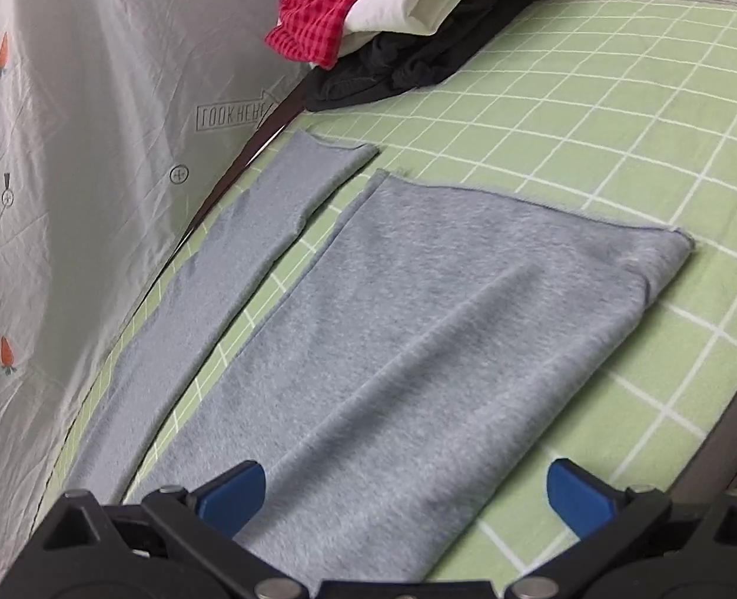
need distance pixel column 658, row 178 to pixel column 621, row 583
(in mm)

Roughly 201 mm

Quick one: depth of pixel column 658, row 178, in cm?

Roughly 18 cm

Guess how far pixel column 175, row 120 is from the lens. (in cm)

Roughly 55 cm

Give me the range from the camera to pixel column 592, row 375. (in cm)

Roughly 15 cm

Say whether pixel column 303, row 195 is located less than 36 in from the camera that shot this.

Yes

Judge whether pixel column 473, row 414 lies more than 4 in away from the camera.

Yes

